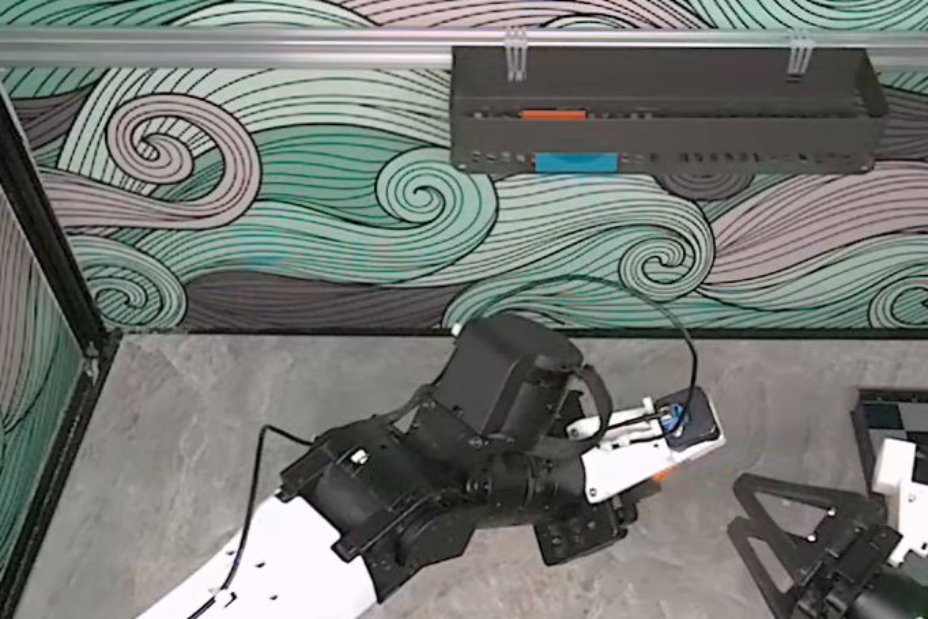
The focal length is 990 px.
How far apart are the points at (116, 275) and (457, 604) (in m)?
0.60
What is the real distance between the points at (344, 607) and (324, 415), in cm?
70.4
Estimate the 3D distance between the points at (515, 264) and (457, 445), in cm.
70.0
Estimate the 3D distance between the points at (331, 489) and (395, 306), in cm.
76.4
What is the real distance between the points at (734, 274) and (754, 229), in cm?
6.3
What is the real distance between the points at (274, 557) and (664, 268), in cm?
83.6
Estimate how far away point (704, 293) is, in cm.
125.0
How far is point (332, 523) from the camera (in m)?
0.48
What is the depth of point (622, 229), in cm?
116.3
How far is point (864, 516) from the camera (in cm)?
59.7
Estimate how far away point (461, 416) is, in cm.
52.6
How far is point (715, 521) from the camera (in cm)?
105.4
